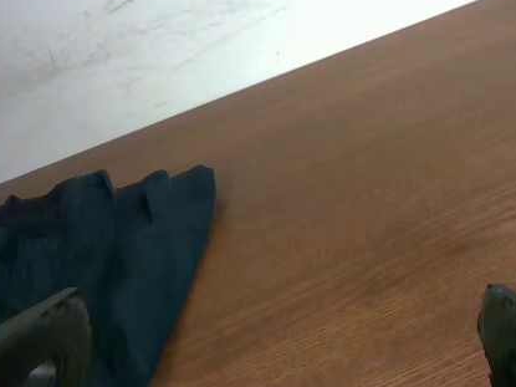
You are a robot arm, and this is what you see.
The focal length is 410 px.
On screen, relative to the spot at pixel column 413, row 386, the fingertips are higher.
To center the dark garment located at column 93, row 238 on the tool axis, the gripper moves 6.1 inches to the left and 4.9 inches down.
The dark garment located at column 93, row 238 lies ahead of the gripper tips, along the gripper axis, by 7.7 inches.
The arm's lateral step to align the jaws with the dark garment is 6.1 inches to the left.
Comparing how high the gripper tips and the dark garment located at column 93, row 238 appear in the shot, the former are lower.
